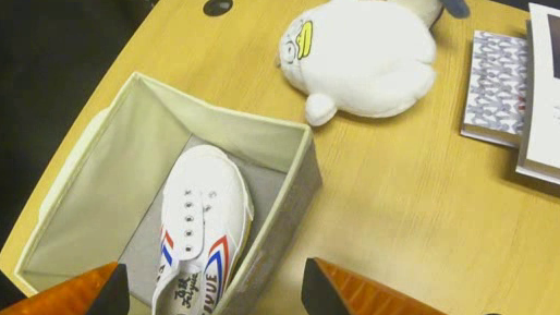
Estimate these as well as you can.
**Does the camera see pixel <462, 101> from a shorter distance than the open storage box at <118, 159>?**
nope

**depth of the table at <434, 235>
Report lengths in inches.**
approximately 14.4 inches

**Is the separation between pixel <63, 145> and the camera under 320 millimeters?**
nope

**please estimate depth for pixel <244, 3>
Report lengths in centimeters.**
approximately 56.7 centimeters

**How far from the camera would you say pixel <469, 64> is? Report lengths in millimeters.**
approximately 444 millimeters

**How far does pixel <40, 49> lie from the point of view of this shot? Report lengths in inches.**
approximately 27.0 inches

